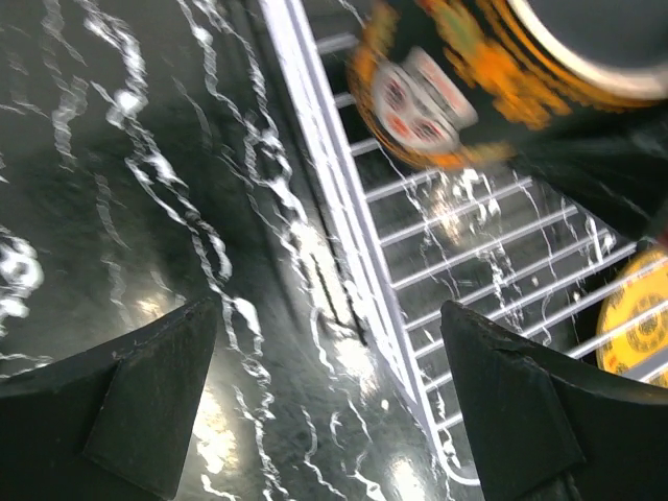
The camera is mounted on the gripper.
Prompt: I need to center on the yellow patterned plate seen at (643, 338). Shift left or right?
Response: right

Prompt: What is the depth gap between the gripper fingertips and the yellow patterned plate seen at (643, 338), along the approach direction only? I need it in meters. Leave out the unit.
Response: 0.099

